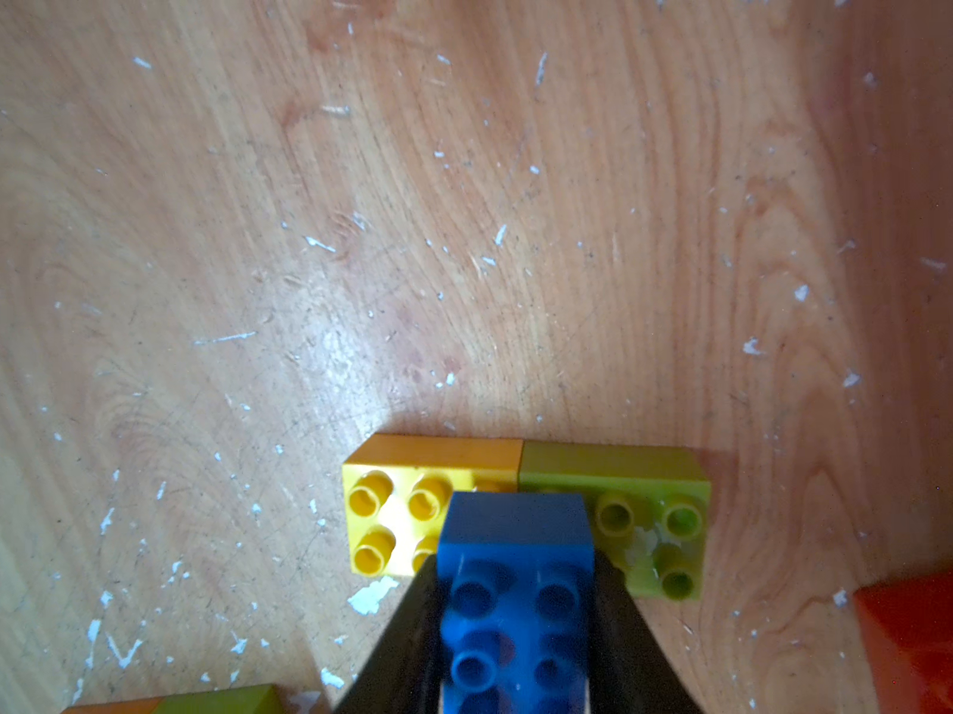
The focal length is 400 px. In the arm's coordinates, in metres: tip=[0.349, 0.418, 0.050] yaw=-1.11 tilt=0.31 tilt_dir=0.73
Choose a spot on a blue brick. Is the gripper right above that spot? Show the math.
Blue brick: at (514, 546)
Where the gripper would land: (520, 578)
Error right in the image: about -0.001 m
Error up in the image: about 0.018 m
Image right, in the arm's axes = (cos(yaw), sin(yaw)) = (cos(-1.11), sin(-1.11)) = (0.445, -0.896)
Image up, in the arm's axes = (-sin(yaw), cos(yaw)) = (0.896, 0.445)
Move = error right * image right + error up * image up = -0.001 * (0.445, -0.896) + 0.018 * (0.896, 0.445) = (0.016, 0.009) m
Goal = tip + move = (0.349, 0.418) + (0.016, 0.009) = (0.365, 0.427) m
Distance to move = sqrt(0.016^2 + 0.009^2) = 0.018 m
Lined up (within 0.02 m)? 0.018 < 0.02, so yes
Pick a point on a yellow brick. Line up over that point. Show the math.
Yellow brick: at (404, 474)
Where the gripper would land: (520, 578)
Error right in the image: about -0.034 m
Error up in the image: about 0.016 m
Image right, in the arm's axes = (cos(yaw), sin(yaw)) = (cos(-1.11), sin(-1.11)) = (0.445, -0.896)
Image up, in the arm's axes = (-sin(yaw), cos(yaw)) = (0.896, 0.445)
Move = error right * image right + error up * image up = -0.034 * (0.445, -0.896) + 0.016 * (0.896, 0.445) = (-0.001, 0.038) m
Goal = tip + move = (0.349, 0.418) + (-0.001, 0.038) = (0.348, 0.456) m
Distance to move = sqrt((-0.001)^2 + 0.038^2) = 0.038 m
Already lined up (within 0.02 m)? 0.038 >= 0.02, so no
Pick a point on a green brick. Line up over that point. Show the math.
Green brick: at (645, 487)
Where the gripper would land: (520, 578)
Error right in the image: about 0.031 m
Error up in the image: about 0.016 m
Image right, in the arm's axes = (cos(yaw), sin(yaw)) = (cos(-1.11), sin(-1.11)) = (0.445, -0.896)
Image up, in the arm's axes = (-sin(yaw), cos(yaw)) = (0.896, 0.445)
Move = error right * image right + error up * image up = 0.031 * (0.445, -0.896) + 0.016 * (0.896, 0.445) = (0.028, -0.021) m
Goal = tip + move = (0.349, 0.418) + (0.028, -0.021) = (0.377, 0.397) m
Distance to move = sqrt(0.028^2 + (-0.021)^2) = 0.035 m
Already lined up (within 0.02 m)? 0.035 >= 0.02, so no
